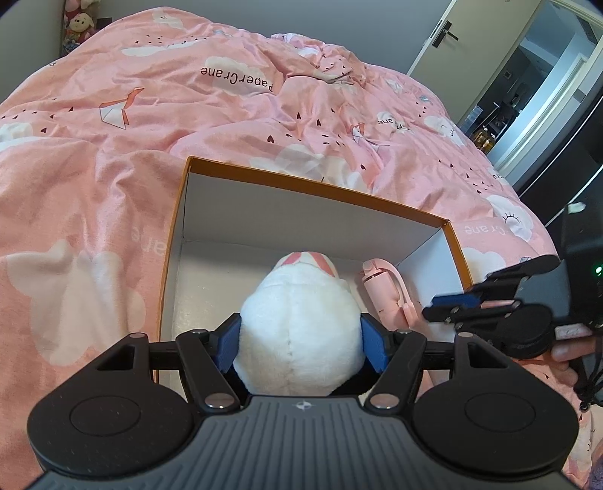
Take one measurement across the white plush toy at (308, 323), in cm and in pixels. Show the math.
Physical span ≈ 5.7 cm
Edges: (241, 322), (360, 324)
Apparent span = √((360 − 241)² + (324 − 322)²) = 119 px
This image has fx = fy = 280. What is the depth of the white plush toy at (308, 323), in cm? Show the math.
Depth = focal length × physical span / apparent span = 280 × 5.7 / 119 = 13.4 cm
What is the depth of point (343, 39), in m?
1.568
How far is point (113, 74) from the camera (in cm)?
39.0
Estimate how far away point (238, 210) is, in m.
0.266
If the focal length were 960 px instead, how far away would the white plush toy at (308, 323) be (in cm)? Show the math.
Depth = focal length × physical span / apparent span = 960 × 5.7 / 119 = 46.0 cm
